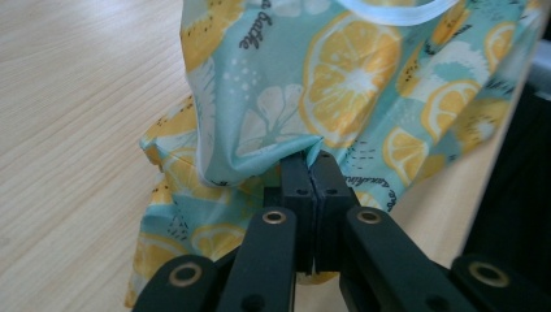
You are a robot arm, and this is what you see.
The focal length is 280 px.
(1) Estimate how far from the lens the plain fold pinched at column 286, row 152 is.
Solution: Close to 100 mm.
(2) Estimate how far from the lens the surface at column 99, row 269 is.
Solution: Close to 143 mm.
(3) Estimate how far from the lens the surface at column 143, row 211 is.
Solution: Close to 161 mm.
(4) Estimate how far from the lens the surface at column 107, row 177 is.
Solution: Close to 173 mm.
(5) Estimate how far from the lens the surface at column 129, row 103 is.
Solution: Close to 209 mm.
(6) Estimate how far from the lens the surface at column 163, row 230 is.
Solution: Close to 110 mm.
